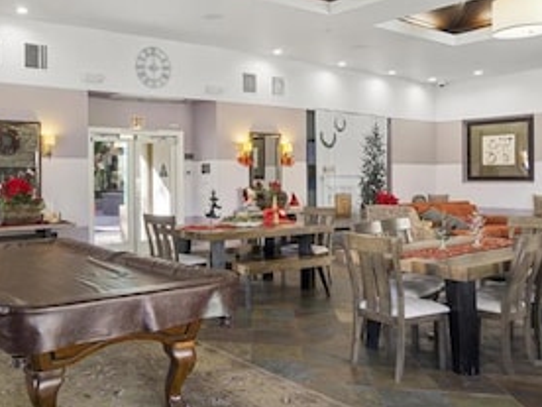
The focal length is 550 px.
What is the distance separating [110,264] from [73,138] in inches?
184

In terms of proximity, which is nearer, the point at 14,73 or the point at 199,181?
the point at 14,73

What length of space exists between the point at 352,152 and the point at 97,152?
5.89 meters

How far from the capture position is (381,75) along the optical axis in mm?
12938

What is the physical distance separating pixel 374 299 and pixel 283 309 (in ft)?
6.02

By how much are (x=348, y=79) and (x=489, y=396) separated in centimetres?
906

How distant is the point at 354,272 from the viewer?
4.31 m

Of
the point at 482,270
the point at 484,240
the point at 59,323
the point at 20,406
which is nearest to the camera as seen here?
the point at 59,323

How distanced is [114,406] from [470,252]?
9.52 ft

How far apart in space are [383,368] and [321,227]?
2.53 m

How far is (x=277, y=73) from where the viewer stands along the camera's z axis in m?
10.7

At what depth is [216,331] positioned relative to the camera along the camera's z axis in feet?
16.5

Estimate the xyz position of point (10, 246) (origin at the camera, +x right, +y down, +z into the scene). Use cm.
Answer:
(-211, 36, 415)

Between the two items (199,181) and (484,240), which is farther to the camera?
(199,181)

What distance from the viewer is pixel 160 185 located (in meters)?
9.36

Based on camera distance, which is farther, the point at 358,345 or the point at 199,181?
the point at 199,181

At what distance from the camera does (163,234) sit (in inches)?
219

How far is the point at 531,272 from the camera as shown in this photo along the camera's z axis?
4590 mm

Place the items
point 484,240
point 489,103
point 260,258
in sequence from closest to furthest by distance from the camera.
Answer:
point 484,240 → point 260,258 → point 489,103

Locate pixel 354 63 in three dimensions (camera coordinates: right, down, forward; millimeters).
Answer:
(1508, -2762, 11476)

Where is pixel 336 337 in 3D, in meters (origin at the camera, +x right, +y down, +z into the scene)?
(0.50, 1.15, 5.08)

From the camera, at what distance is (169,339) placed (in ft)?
9.81

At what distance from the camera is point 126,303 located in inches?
100
